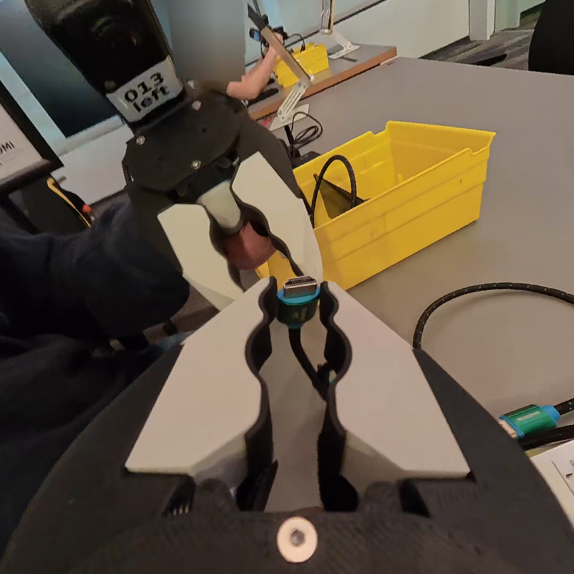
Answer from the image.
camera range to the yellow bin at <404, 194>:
36 cm
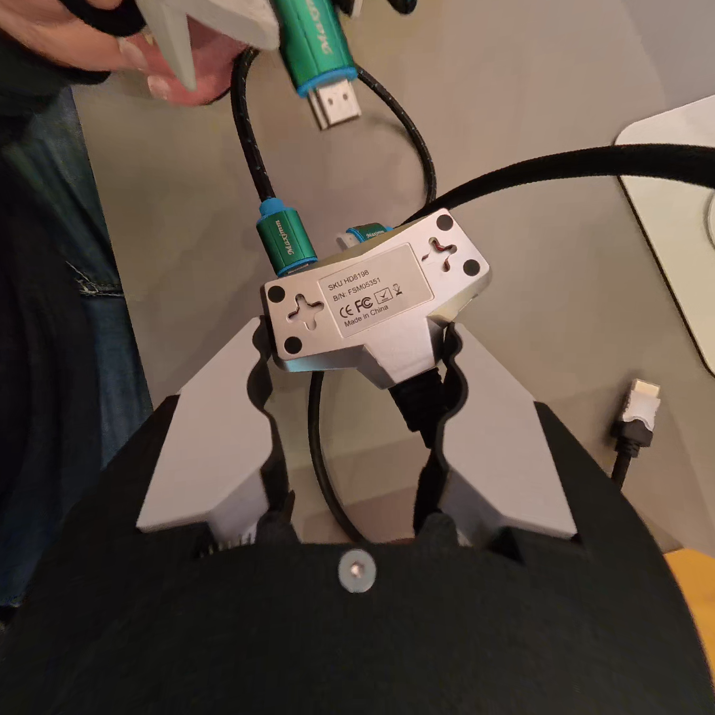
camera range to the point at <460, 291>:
13 cm
